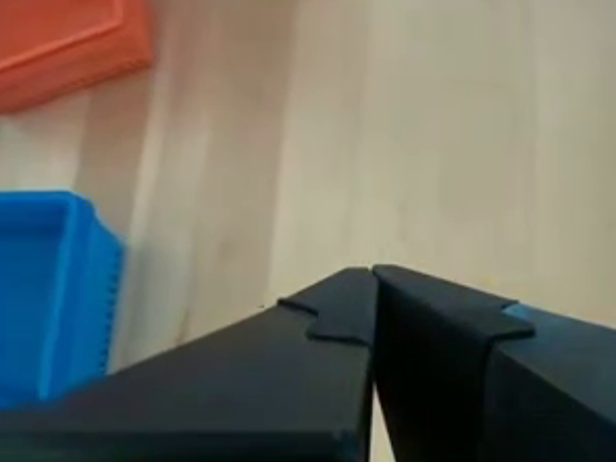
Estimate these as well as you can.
**Question:** Okay, how far behind the spot at pixel (552, 190) does the spot at pixel (1, 306) sit? Report lengths in millimetres.
**Answer:** 62 millimetres

**Question:** How far away does the spot at pixel (267, 240) sit from the point where this was shot? Report lengths in millimetres.
**Answer:** 383 millimetres

**Question:** What's the depth to the spot at pixel (394, 173)? Report lengths in millimetres.
**Answer:** 373 millimetres

**Question:** If you measured straight from the spot at pixel (473, 259) to the spot at pixel (394, 173) with a ruler, what would you get? Report lengths in millimetres.
**Answer:** 64 millimetres

**Question:** What is the distance between the camera and the spot at pixel (533, 17)? Report lengths in millimetres.
**Answer:** 376 millimetres

**Question:** What's the camera's distance to the spot at pixel (221, 377)? Report lengths in millimetres.
**Answer:** 56 millimetres

